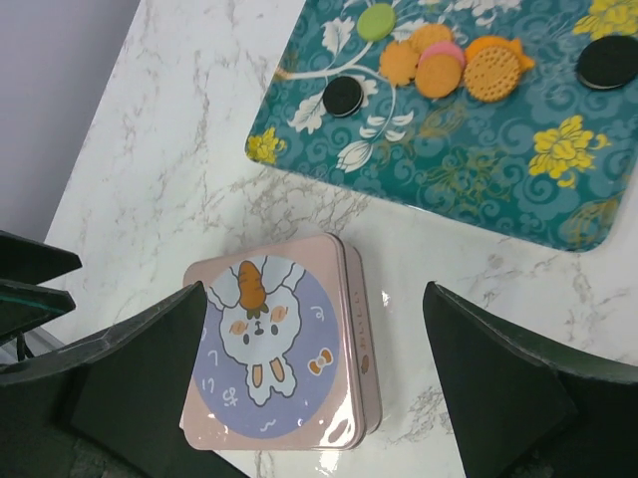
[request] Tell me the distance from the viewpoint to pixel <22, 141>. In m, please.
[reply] Roughly 0.646 m.
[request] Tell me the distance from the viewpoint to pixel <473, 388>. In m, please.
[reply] Roughly 0.104 m.
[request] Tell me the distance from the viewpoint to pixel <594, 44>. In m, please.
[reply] Roughly 0.329 m.
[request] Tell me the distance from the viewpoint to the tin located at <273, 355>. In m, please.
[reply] Roughly 0.346 m.
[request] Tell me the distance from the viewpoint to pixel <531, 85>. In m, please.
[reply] Roughly 0.354 m.
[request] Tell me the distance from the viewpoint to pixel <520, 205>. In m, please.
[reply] Roughly 0.337 m.
